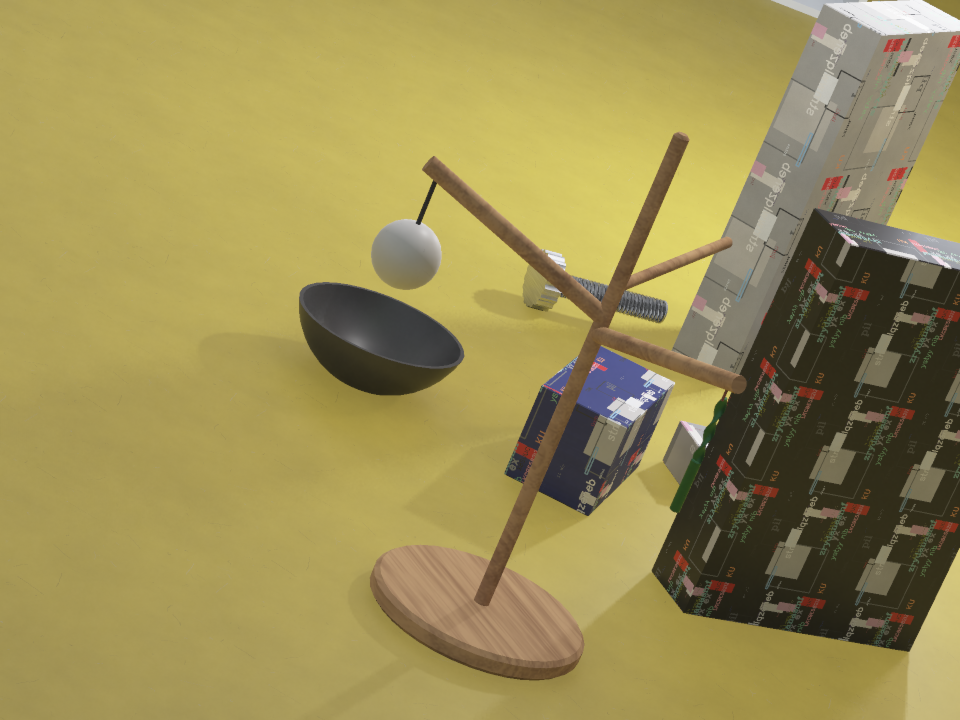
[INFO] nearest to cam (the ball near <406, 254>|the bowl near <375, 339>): the ball
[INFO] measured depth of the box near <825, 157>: 2.68 metres
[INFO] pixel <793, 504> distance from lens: 2.29 metres
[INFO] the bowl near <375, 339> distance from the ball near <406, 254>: 0.45 metres
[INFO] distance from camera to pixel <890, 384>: 2.27 metres
